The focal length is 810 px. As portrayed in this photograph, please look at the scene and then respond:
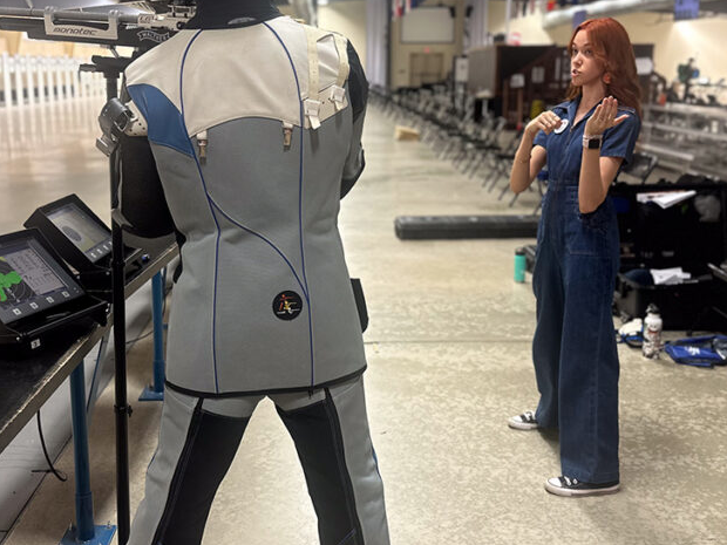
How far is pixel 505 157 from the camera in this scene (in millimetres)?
9022

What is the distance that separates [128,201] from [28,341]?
0.70 m

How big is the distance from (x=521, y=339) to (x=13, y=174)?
7821 mm

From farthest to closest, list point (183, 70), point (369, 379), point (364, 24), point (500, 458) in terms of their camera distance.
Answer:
point (364, 24), point (369, 379), point (500, 458), point (183, 70)

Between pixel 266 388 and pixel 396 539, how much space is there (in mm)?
1183

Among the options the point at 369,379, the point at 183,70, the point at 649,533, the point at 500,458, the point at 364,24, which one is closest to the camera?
the point at 183,70

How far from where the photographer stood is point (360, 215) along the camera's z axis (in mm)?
7701

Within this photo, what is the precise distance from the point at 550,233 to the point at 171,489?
1.60 meters

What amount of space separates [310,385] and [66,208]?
4.81 feet

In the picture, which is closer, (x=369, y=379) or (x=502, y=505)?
(x=502, y=505)

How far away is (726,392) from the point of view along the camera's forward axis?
3.56m

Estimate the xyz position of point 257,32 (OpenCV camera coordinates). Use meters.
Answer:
(-0.17, -0.39, 1.28)

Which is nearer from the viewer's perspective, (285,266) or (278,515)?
(285,266)

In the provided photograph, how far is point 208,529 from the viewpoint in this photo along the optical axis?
242 centimetres

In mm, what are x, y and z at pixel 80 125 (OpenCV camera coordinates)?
(-6264, -3243, 17580)

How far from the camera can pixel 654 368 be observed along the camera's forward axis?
12.6 feet

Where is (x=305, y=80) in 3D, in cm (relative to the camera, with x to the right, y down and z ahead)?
(-9, -31, 128)

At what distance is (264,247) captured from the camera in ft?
4.31

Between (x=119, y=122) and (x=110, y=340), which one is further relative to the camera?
(x=110, y=340)

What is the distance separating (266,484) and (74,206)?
3.61 feet

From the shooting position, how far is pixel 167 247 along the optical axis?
2.95 meters

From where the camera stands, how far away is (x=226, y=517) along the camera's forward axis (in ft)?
8.15

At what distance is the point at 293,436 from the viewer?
57.5 inches
